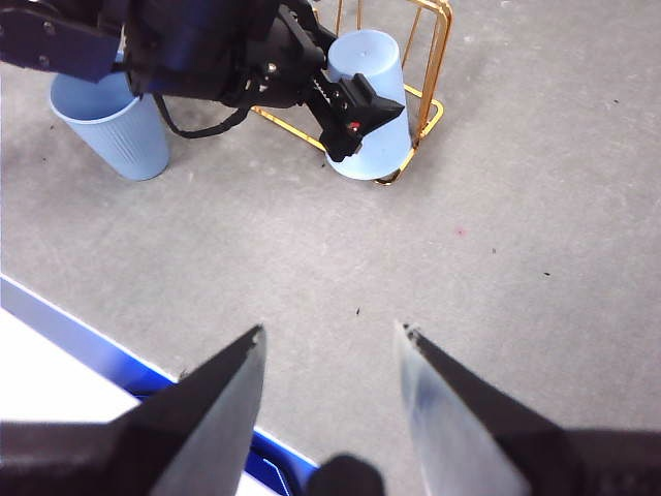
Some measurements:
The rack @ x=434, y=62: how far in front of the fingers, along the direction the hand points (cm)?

33.0cm

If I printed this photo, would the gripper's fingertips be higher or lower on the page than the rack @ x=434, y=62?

lower

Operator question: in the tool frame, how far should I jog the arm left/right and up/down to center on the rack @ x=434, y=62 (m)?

right by 0.082m; up by 0.074m

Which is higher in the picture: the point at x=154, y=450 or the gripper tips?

the gripper tips

